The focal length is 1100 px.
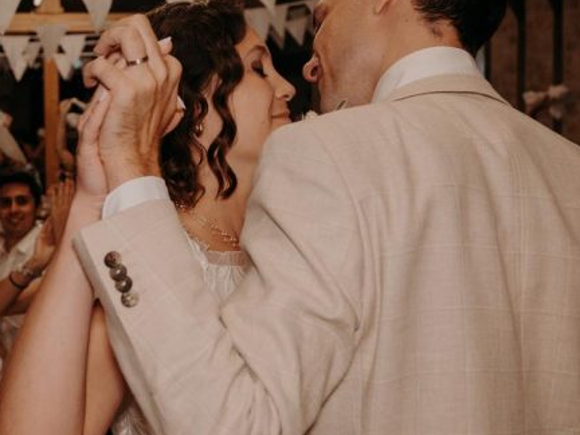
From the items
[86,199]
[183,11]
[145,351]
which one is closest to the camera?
[145,351]

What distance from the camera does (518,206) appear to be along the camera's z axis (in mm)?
1100

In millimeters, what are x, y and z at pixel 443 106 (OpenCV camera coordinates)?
(150, -109, 1111)

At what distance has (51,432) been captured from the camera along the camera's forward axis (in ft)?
3.70

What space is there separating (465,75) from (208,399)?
1.55 ft

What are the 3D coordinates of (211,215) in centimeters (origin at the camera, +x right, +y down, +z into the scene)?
(-11, 0, 156)

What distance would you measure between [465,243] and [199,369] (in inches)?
11.3

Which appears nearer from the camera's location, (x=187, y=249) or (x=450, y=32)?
(x=187, y=249)

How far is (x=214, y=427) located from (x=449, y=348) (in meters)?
0.24

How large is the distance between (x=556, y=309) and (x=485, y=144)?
0.18 metres

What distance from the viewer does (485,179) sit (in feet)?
3.56

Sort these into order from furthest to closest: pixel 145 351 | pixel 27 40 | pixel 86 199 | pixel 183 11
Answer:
pixel 27 40, pixel 183 11, pixel 86 199, pixel 145 351

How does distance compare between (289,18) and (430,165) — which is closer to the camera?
(430,165)

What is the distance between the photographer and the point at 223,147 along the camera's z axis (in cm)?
153

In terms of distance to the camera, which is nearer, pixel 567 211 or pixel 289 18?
pixel 567 211

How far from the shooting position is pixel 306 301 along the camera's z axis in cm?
96

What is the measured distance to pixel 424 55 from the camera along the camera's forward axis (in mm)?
1192

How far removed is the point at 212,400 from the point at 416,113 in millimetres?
355

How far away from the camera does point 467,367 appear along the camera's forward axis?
3.39ft

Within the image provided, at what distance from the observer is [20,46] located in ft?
36.8

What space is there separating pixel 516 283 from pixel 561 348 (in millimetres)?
82

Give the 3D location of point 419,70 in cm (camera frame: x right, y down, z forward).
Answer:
(13, -15, 119)

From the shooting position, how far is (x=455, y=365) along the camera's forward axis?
1031 millimetres
